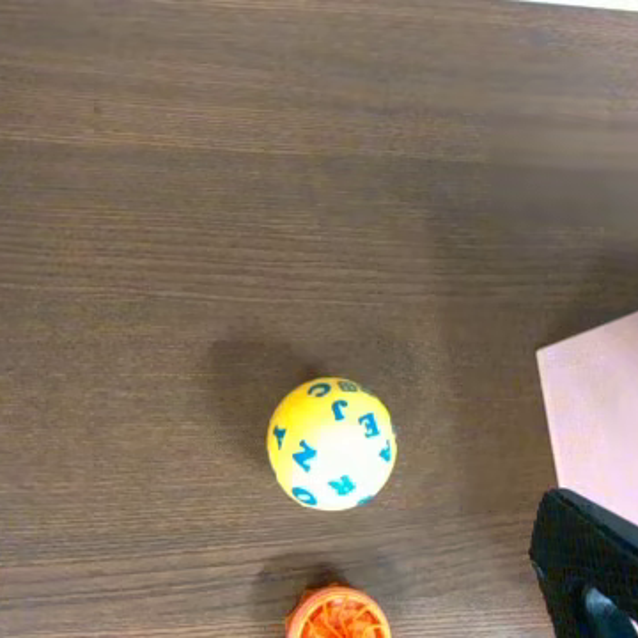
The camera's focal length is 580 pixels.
**Question:** Taking the top-left corner as the origin, which would have the minimum y pixel coordinate, the ball or the orange round toy?
**Answer:** The ball.

**Question:** A caption banner slides in from one edge of the photo. From which edge, top or bottom, must it come to cover the ball before the orange round toy?
**Answer:** Top.

